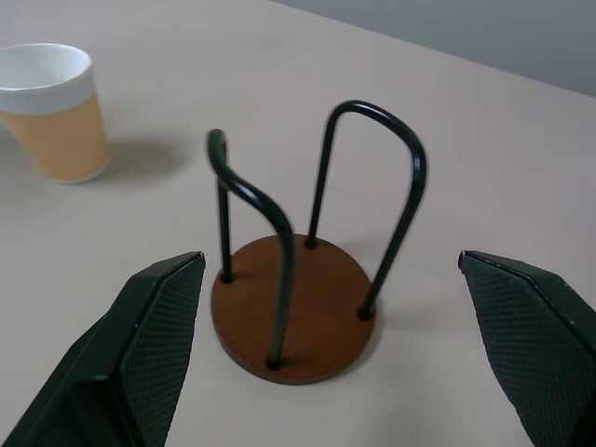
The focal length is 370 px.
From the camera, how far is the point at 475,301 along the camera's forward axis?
0.096m

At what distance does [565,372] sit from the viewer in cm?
6.3

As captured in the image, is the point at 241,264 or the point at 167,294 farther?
the point at 241,264

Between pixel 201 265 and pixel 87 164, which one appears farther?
pixel 87 164

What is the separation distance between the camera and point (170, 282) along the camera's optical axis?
0.076 m

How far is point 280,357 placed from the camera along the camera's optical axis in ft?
0.636

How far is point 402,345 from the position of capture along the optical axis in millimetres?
212

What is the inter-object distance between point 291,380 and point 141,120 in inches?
11.19

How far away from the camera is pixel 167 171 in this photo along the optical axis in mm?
310

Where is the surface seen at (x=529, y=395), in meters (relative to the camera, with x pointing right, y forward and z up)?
(0.047, 0.073, -0.034)

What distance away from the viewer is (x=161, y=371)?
7.0 cm

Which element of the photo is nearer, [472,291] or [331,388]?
[472,291]

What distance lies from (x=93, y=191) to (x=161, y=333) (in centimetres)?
25.9

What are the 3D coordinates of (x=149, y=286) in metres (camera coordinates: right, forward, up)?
(-0.028, 0.072, -0.012)

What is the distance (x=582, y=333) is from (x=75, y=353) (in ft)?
0.283

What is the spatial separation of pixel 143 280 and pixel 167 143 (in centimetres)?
28.7

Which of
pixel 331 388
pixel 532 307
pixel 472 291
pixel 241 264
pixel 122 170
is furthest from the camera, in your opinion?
pixel 122 170

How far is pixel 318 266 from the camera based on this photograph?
0.245m

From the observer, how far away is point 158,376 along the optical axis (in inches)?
2.72

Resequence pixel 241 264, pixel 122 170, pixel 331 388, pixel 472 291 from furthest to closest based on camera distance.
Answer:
1. pixel 122 170
2. pixel 241 264
3. pixel 331 388
4. pixel 472 291

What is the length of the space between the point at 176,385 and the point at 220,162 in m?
0.084

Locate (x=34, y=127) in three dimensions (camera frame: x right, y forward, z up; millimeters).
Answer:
(-179, 251, 67)
